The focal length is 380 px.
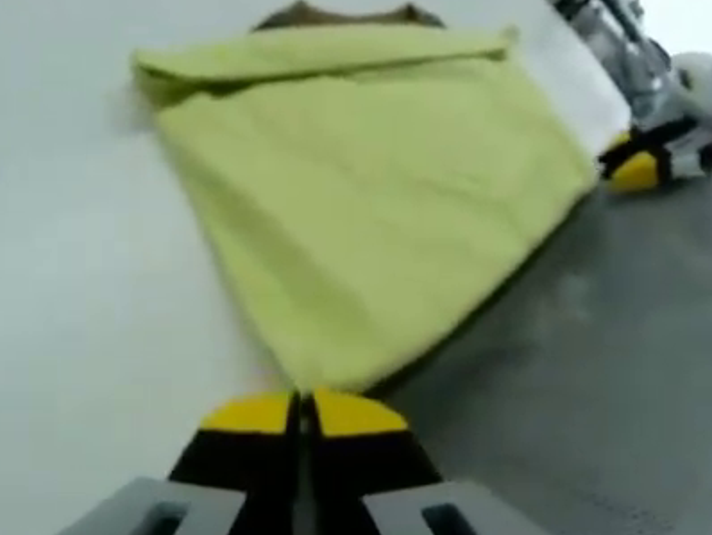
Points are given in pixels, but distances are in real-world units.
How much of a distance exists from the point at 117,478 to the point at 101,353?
0.048 m

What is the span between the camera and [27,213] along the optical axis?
0.109 m

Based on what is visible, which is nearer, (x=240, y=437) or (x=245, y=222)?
(x=240, y=437)

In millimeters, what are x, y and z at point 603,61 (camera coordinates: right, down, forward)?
(1765, -1306, 1906)

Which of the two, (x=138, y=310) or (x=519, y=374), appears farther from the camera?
(x=519, y=374)

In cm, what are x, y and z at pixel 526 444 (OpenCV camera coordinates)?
(10.7, 10.8, 19.8)

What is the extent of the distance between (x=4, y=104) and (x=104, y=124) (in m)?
0.060

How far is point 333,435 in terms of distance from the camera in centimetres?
8.7

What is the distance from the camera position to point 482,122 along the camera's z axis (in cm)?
26.1

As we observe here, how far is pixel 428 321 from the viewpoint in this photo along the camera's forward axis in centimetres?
17.1

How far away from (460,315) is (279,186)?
0.106 m

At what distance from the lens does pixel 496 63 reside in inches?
12.38

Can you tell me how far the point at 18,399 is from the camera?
9.1 cm

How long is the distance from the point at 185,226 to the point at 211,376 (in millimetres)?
61

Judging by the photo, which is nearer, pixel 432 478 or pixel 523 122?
pixel 432 478

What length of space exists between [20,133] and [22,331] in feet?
0.298

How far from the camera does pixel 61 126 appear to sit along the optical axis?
0.124 metres

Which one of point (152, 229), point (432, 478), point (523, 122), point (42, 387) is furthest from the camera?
point (523, 122)

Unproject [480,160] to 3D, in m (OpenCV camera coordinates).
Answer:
(0.086, -0.070, 0.242)

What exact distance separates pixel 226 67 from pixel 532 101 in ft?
0.978

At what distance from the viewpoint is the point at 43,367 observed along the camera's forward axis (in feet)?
0.327

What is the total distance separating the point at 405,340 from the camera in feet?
0.526

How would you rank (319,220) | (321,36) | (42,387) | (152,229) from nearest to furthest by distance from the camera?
1. (42,387)
2. (152,229)
3. (319,220)
4. (321,36)
